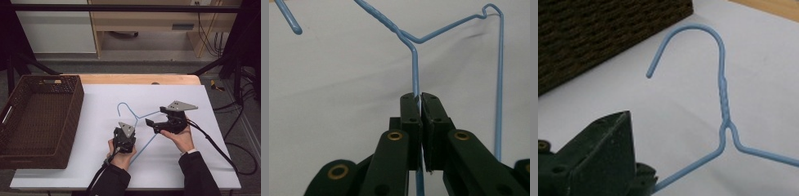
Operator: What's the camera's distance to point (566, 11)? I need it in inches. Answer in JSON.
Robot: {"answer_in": 14.0}
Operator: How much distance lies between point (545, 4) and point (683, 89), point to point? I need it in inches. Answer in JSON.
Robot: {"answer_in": 6.8}
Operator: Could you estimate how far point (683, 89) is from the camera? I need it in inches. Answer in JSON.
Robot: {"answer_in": 13.0}
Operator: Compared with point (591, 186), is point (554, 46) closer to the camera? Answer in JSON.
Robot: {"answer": false}
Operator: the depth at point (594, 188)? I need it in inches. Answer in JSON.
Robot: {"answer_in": 3.0}
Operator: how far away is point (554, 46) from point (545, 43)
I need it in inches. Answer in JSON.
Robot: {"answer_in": 0.4}
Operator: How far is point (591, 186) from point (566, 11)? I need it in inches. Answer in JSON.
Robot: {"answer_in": 12.6}
